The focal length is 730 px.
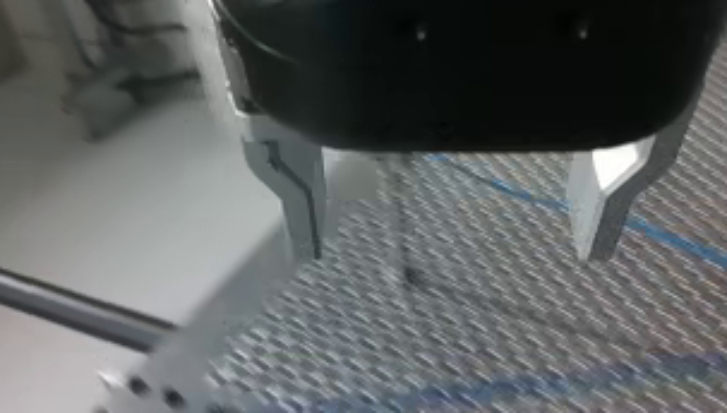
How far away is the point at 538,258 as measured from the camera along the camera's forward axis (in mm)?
534

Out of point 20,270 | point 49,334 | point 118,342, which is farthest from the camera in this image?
point 20,270

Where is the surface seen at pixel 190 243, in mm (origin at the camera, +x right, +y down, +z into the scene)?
(-405, 87, 1733)

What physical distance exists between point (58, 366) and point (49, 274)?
11.41 inches

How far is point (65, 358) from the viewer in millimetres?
1523

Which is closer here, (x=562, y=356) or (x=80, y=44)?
(x=562, y=356)

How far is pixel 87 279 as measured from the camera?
1.690 metres

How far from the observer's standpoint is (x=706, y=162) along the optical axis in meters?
0.598

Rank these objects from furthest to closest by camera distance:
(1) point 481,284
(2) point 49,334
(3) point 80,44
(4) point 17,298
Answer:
(3) point 80,44
(2) point 49,334
(4) point 17,298
(1) point 481,284

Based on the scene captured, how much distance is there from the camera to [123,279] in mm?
1669

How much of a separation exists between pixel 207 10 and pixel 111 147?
0.574 metres

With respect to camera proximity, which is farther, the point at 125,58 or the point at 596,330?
the point at 125,58

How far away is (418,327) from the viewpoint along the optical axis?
19.51 inches

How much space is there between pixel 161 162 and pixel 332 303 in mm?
1631

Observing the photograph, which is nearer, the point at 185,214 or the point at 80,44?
the point at 185,214

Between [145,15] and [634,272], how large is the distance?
198.9cm

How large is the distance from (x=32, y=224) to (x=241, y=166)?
54.0 centimetres

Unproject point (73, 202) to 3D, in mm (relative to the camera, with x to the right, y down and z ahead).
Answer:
(-759, -10, 1951)

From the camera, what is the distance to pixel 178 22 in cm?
218.7

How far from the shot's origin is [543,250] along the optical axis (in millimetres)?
539

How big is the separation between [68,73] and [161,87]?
30.5 cm

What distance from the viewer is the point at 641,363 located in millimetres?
445

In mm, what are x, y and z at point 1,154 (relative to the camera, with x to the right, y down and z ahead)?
(-1072, -153, 2218)
